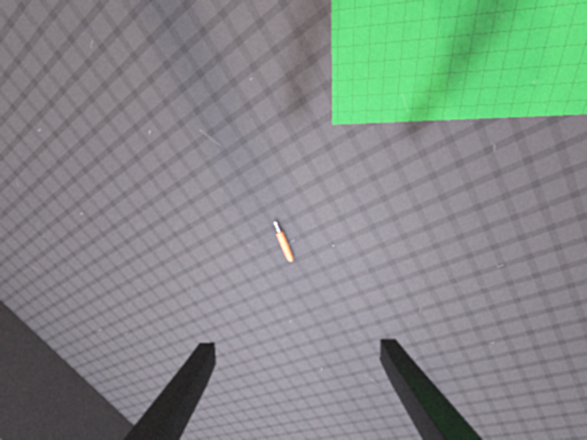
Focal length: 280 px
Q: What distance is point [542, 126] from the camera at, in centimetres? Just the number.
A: 23.5
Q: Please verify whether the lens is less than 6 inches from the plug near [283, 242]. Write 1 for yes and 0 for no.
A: 0
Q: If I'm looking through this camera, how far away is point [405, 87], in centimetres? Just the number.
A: 24.2
